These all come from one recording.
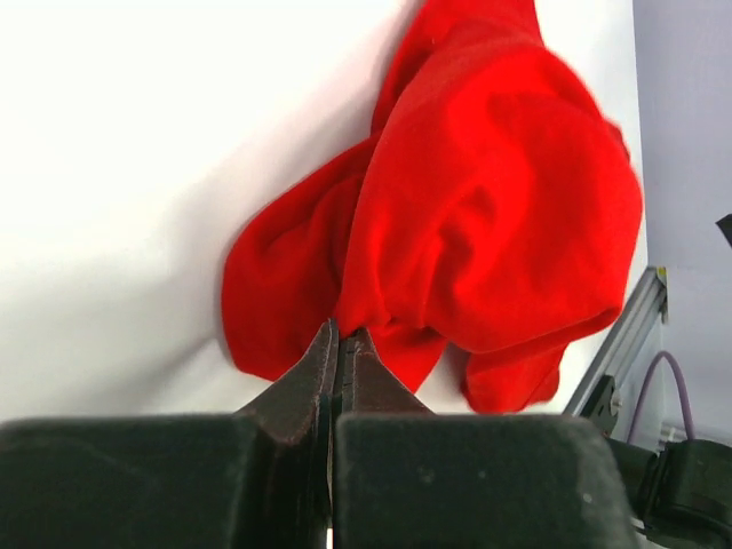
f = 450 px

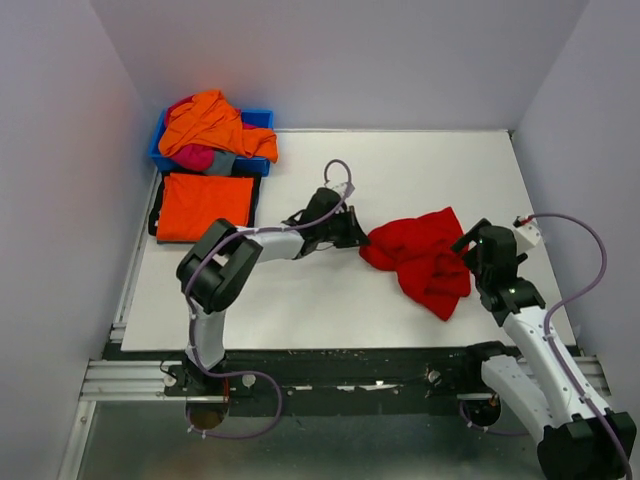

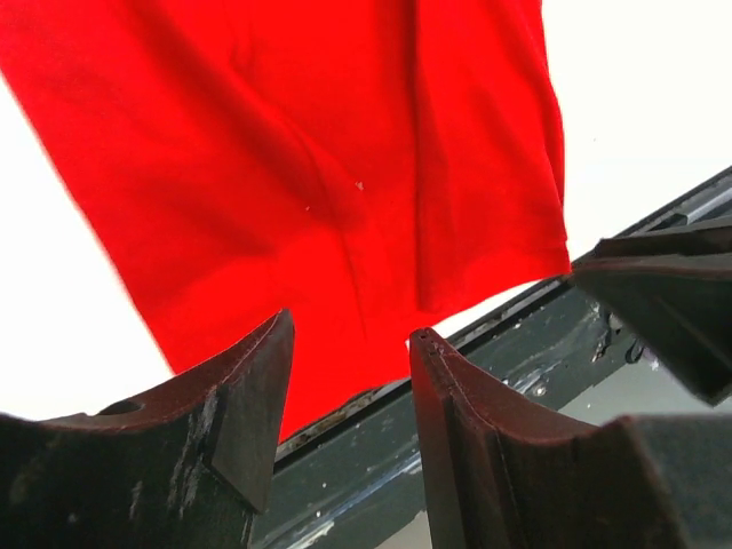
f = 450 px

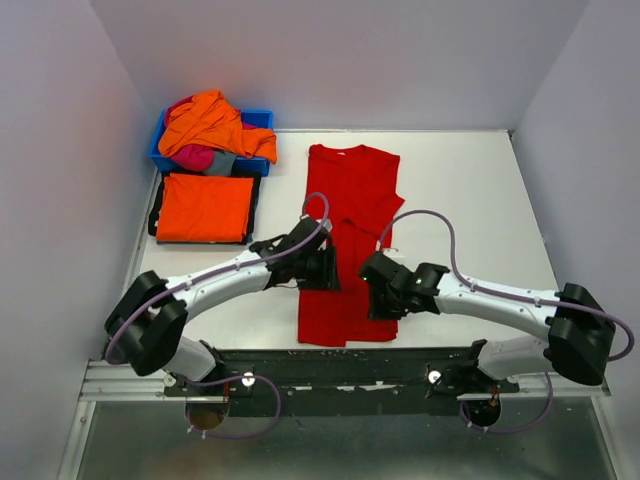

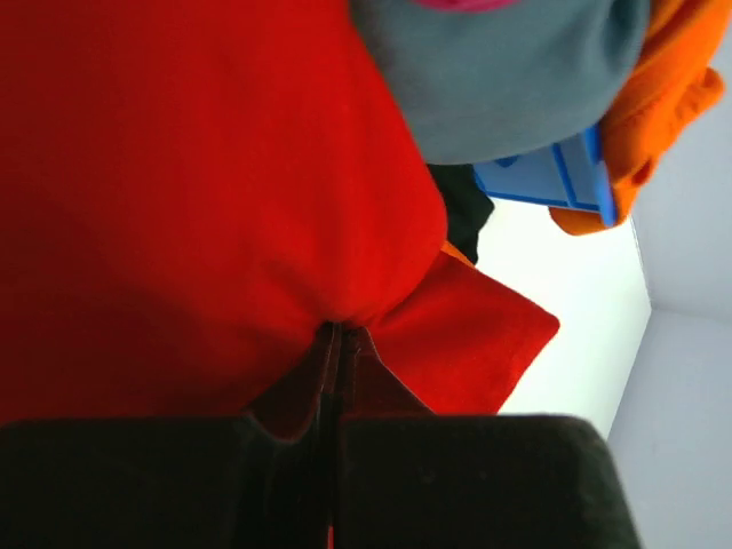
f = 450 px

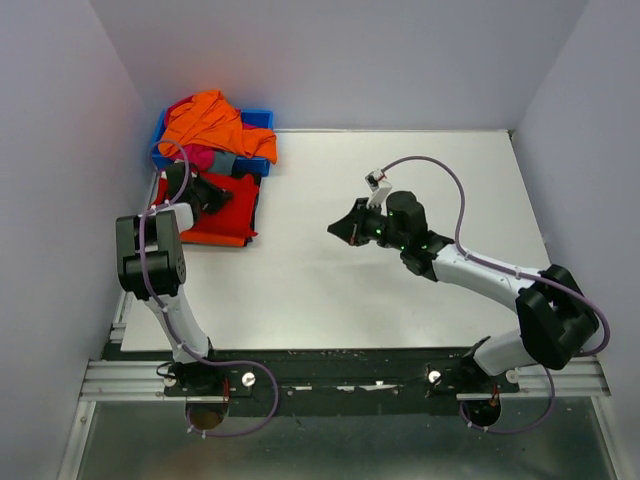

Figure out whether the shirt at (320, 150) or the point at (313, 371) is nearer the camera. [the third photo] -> the shirt at (320, 150)
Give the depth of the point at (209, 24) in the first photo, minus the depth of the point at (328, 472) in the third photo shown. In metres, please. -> -0.135 metres
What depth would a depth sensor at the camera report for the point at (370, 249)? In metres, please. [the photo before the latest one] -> 0.130 metres
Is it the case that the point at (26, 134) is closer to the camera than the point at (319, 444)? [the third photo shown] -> yes
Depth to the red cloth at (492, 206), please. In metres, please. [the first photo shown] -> 0.153 metres
